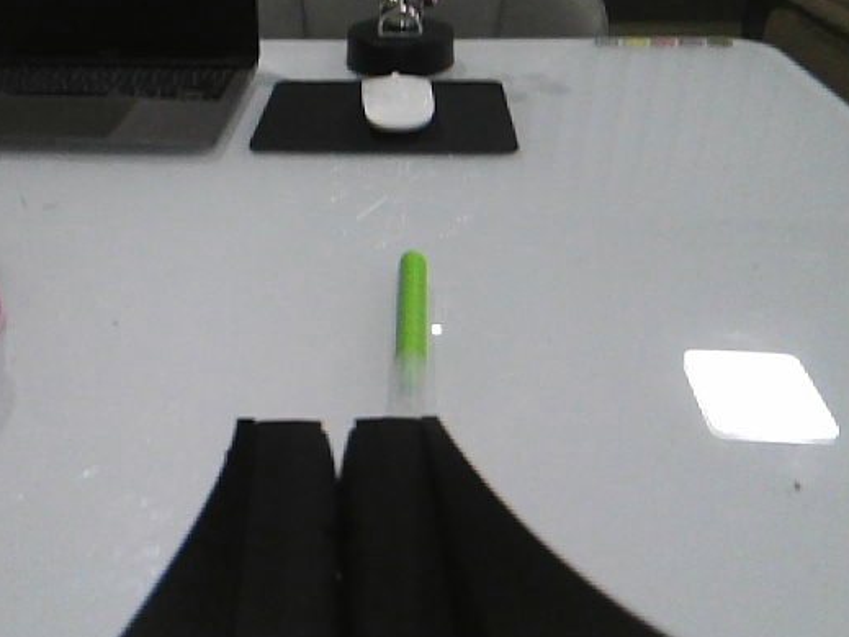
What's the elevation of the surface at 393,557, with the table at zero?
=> about 17.5 centimeters
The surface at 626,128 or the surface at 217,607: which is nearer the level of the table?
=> the surface at 626,128
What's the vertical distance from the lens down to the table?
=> about 25.0 centimeters
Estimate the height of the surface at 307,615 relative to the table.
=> about 17.9 centimeters
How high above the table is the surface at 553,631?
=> about 18.3 centimeters
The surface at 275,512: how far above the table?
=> about 17.6 centimeters
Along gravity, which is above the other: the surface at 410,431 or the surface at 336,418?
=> the surface at 410,431
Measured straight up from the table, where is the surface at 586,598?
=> about 18.1 centimeters
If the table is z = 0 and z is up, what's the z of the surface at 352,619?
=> about 17.6 centimeters
